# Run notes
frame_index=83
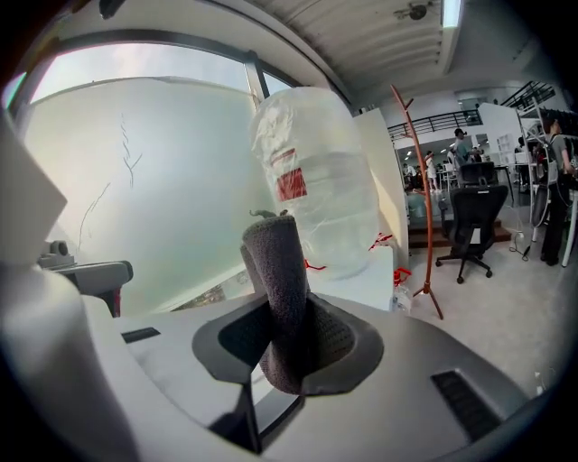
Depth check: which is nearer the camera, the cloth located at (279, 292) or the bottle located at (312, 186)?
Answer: The cloth is closer.
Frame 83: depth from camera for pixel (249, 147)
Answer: About 840 mm.
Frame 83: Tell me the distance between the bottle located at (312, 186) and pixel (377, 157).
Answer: About 1464 mm, straight-line.
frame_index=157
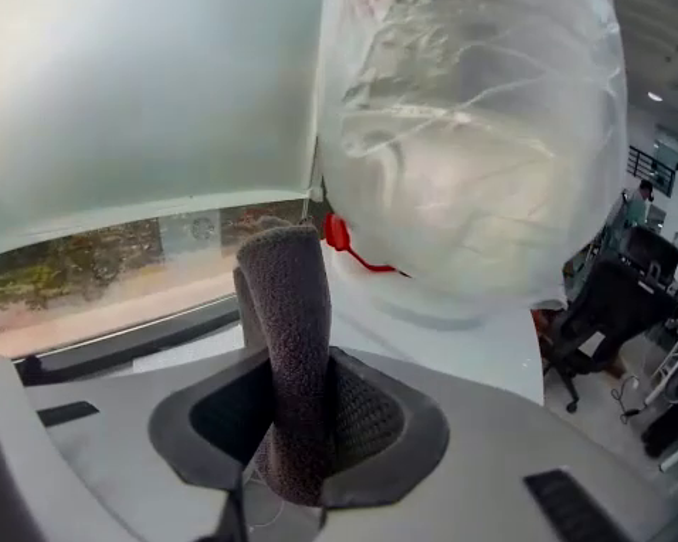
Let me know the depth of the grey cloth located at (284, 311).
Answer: The grey cloth located at (284, 311) sits about 92 mm away.
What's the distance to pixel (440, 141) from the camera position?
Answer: Somewhere near 110 mm.
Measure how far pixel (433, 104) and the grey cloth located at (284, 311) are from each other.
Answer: approx 140 mm
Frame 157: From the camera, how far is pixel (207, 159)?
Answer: Estimated at 455 mm.
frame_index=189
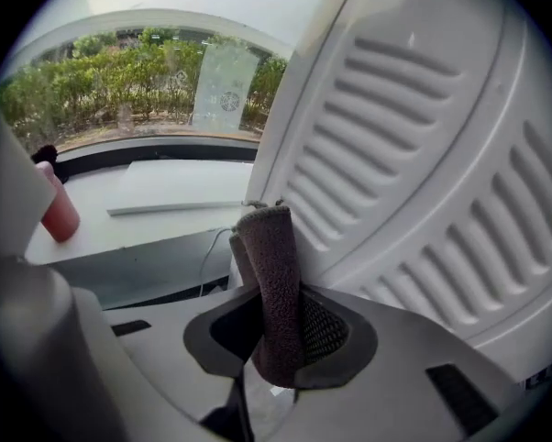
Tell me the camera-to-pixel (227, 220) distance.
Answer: Maybe 291 mm.
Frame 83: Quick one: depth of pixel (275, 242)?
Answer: Roughly 93 mm.
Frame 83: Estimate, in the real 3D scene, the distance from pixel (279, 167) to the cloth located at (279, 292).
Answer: Somewhere around 275 mm.
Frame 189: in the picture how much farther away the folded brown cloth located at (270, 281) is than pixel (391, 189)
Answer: Approximately 44 mm.
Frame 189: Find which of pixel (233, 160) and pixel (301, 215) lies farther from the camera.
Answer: pixel (233, 160)
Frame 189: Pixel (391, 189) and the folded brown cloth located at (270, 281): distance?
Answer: That's roughly 93 mm.
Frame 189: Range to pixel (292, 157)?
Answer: Somewhere near 93 mm.
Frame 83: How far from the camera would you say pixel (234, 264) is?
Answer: 718 mm.
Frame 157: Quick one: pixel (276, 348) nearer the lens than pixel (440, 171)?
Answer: yes
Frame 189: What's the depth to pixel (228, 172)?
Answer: Somewhere near 387 mm.
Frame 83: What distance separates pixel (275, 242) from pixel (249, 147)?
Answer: 971 mm
